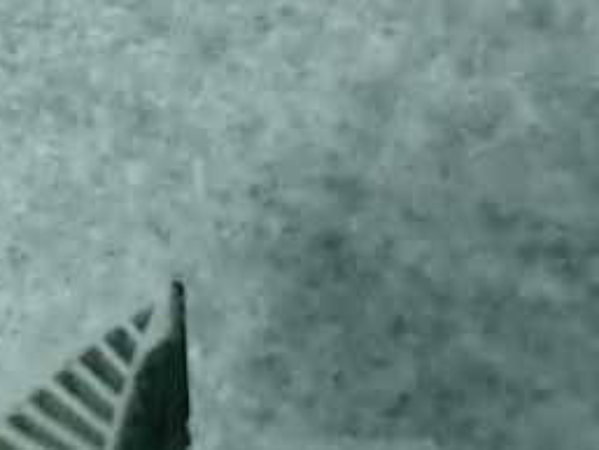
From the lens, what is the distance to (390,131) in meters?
0.123

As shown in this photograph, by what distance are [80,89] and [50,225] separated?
16mm

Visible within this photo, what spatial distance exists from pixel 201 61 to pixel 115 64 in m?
0.010

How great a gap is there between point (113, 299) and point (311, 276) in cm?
2.3

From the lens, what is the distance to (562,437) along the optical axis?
12.7cm

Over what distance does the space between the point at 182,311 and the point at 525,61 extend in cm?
4.9

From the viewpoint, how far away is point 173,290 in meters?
0.122

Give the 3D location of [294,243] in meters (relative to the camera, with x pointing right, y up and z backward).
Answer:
(-0.001, -0.002, -0.124)

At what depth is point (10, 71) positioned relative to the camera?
12.2cm

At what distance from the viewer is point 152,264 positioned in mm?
124

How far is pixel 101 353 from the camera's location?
0.107 m

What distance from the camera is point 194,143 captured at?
0.123m

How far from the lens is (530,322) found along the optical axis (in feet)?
0.411

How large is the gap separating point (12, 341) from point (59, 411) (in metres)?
0.028

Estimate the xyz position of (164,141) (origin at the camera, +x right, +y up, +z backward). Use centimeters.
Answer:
(-1.6, 1.0, -12.3)

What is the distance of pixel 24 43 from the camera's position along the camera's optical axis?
0.121 meters

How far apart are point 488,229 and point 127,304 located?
0.140 feet

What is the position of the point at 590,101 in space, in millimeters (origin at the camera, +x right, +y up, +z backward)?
(34, 14, -122)
